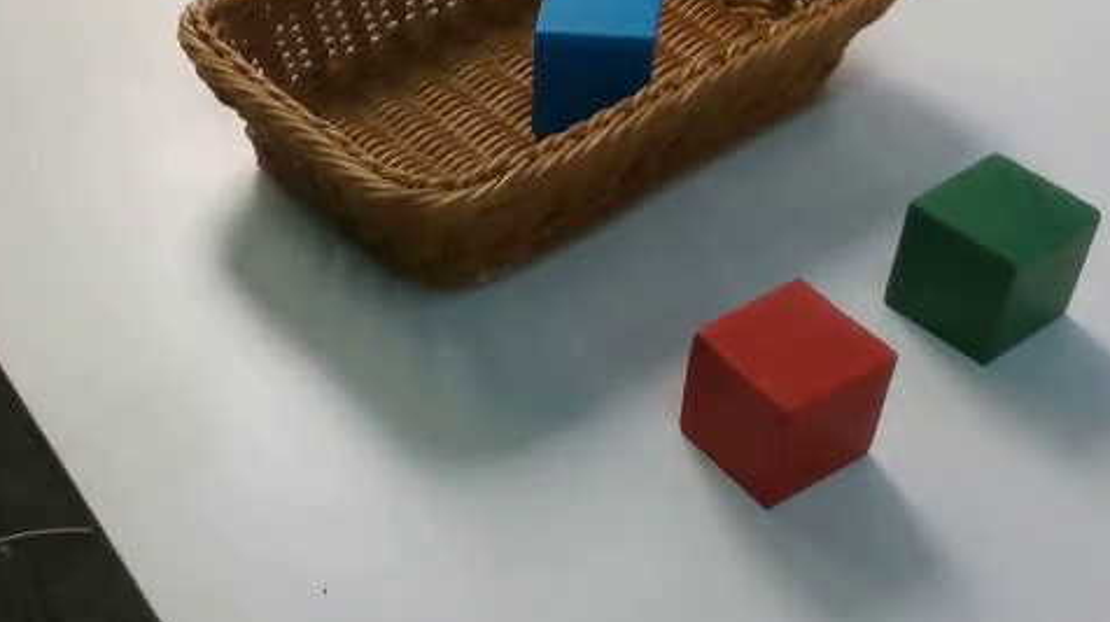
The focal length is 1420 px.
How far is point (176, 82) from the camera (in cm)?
70.4
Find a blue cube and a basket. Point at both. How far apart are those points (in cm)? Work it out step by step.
Blue cube: at (598, 22), depth ~ 59.8 cm
Basket: at (369, 57), depth ~ 68.7 cm
Difference in the image plane ~ 9.7 cm
Depth difference = 68.7 - 59.8 = 8.9 cm
Straight-line distance = sqrt(difference in the image plane**2 + depth difference**2) = sqrt(9.7**2 + 8.9**2) = 13.2 cm
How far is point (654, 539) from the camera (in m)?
0.490
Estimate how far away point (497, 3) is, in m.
0.718
